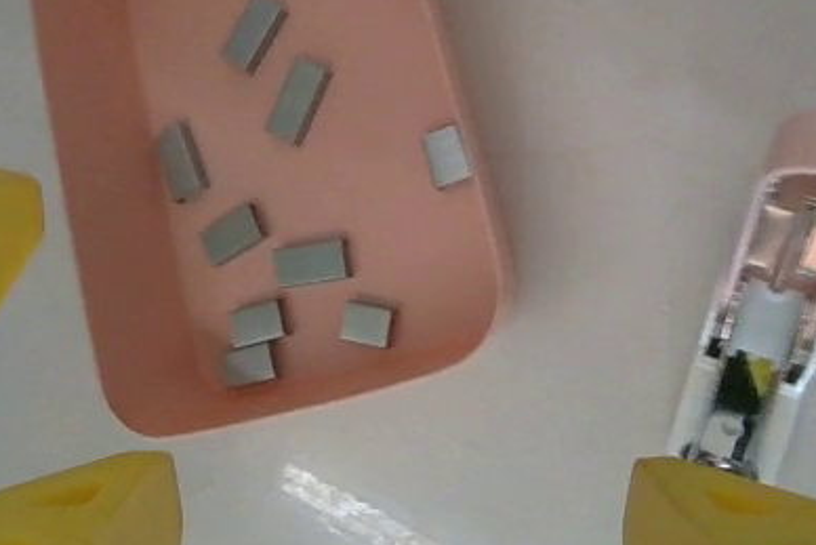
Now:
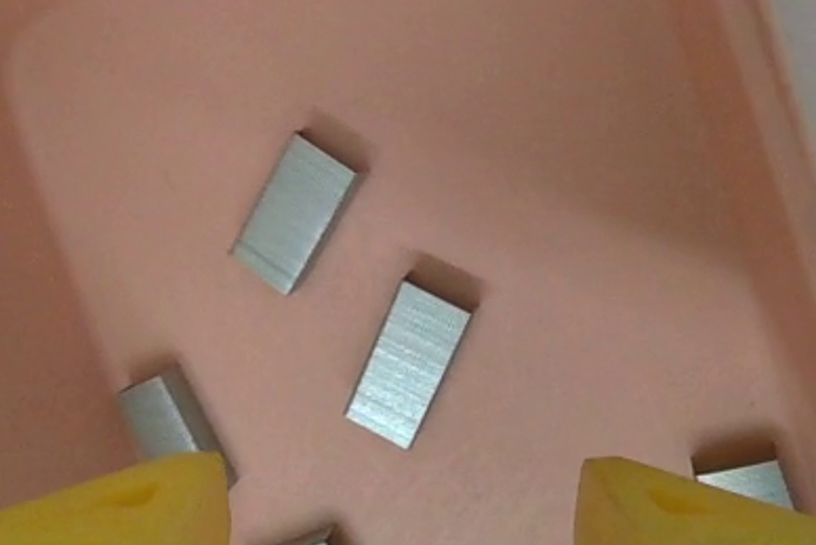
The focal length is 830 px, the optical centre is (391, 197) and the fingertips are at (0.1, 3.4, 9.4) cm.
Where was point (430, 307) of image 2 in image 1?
[307, 70]
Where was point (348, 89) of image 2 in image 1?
out of view
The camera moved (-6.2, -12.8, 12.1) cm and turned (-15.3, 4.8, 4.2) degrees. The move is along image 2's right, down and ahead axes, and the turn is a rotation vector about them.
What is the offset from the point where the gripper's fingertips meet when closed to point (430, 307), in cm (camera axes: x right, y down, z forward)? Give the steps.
In image 1: (307, 70)
Lens distortion: small
Without the rotation = (307, 70) rotated by (15.3, -4.8, -4.2) degrees = (207, -166)
Parallax in y = -166 - 307 = -473 px
Pixels from centre = -166 - 197 = -363 px
Depth = (focal length * move down - pixels from centre * move ahead) / parallax = (830 * (-12.8) - (-363) * 12.1) / (-473) = (-10624 - (-4392.3)) / (-473) = -6231.7 / (-473) = 13.2 cm
Right of the camera = (x - centre x) * depth / focal length = (430 - 391) * 13.2 / 830 = 0.6 cm
Down from the camera = (y - centre y) * depth / focal length = (307 - 197) * 13.2 / 830 = 1.7 cm
Offset = (right, down, depth) - fingertips = (0.6, 1.7, 13.2) - (0.1, 3.4, 9.4) = (0.5, -1.7, 3.8) cm
Between the fingers? no
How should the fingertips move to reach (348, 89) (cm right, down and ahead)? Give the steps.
In image 1: out of view, so can't triangulate
Depth: about 13.3 cm
Right of the camera = (x - centre x) * depth / focal length = (348 - 391) * 13.3 / 830 = -0.7 cm
Down from the camera = (y - centre y) * depth / focal length = (89 - 197) * 13.3 / 830 = -1.7 cm
Offset = (right, down, depth) - fingertips = (-0.7, -1.7, 13.3) - (0.1, 3.4, 9.4) = (-0.8, -5.1, 3.9) cm
Between the fingers? no
